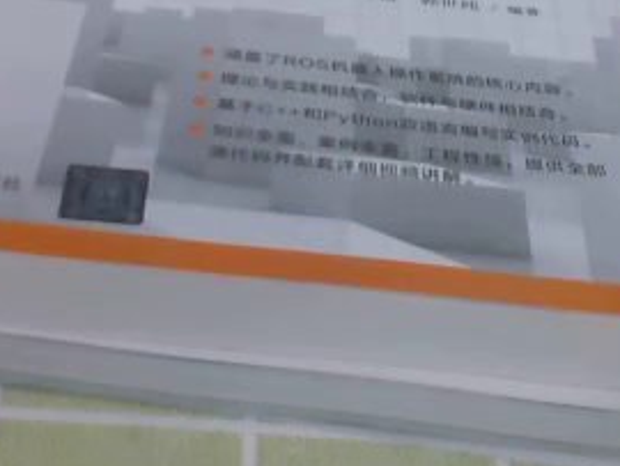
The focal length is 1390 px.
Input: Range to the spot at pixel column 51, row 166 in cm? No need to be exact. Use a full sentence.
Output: The image puts the spot at pixel column 51, row 166 at a depth of 26 cm.
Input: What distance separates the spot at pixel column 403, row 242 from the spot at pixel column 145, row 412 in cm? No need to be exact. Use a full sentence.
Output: A straight line from the spot at pixel column 403, row 242 to the spot at pixel column 145, row 412 would be 6 cm long.
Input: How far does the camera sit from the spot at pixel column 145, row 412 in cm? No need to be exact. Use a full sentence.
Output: The camera is separated from the spot at pixel column 145, row 412 by 26 cm.
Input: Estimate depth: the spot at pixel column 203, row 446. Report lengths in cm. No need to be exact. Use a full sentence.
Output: In camera coordinates, the spot at pixel column 203, row 446 has a depth of 25 cm.
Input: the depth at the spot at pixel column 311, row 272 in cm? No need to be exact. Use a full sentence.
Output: The camera depth at the spot at pixel column 311, row 272 is 24 cm.
